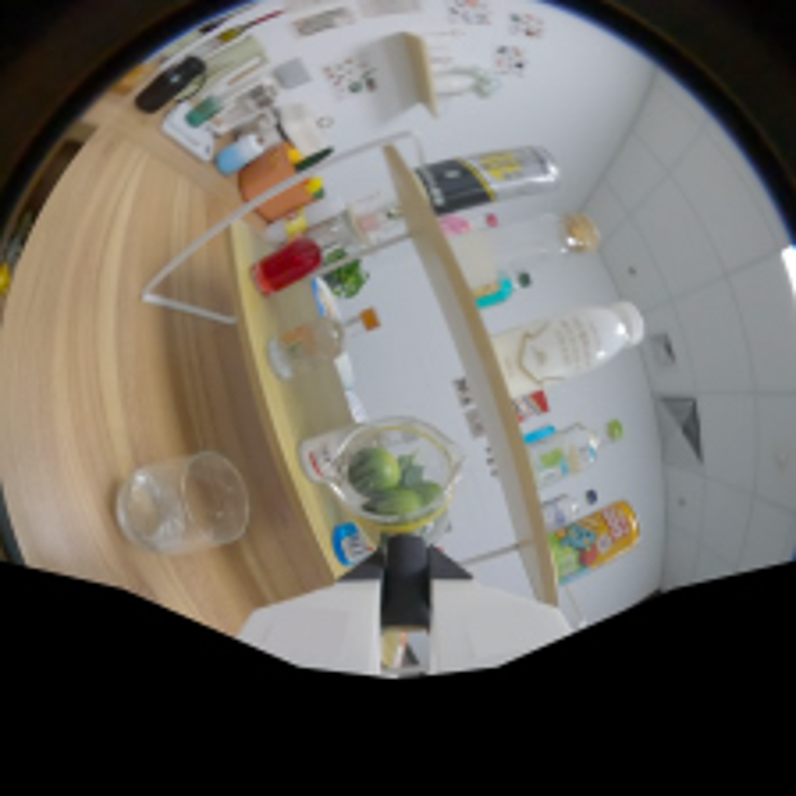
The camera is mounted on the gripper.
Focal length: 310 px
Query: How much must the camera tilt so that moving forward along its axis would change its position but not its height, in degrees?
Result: 10 deg
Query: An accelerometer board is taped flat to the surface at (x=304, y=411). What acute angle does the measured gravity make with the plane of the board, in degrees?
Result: 87 deg
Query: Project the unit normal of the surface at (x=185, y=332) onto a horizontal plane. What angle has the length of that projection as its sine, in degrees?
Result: 0 deg
